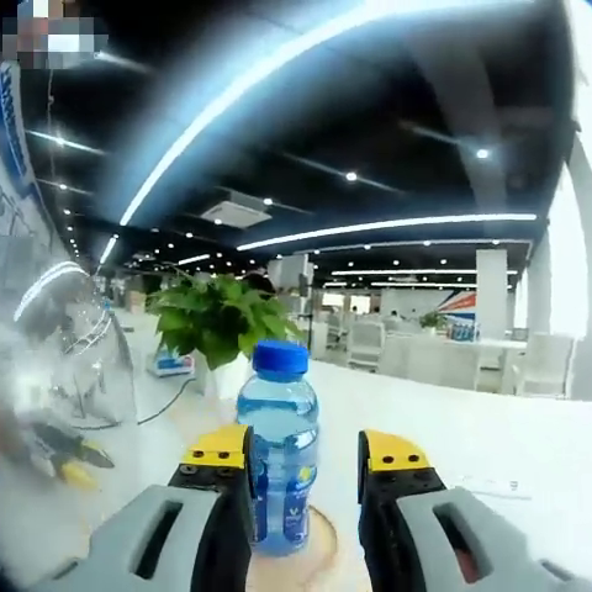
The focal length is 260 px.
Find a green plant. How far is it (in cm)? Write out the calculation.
Position in the image: (218, 317)
Opposite edges: (209, 280), (237, 356)
Apparent span = √((237 - 209)² + (356 - 280)²) = 81 px
Actual span ≈ 18.3 cm
Depth = focal length · actual span / apparent span = 260 · 18.3 / 81 = 58.7 cm
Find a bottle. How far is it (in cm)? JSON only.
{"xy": [276, 401], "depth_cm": 16.3}
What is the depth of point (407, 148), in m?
2.351
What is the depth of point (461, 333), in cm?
272.3
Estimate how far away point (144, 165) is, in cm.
258.4
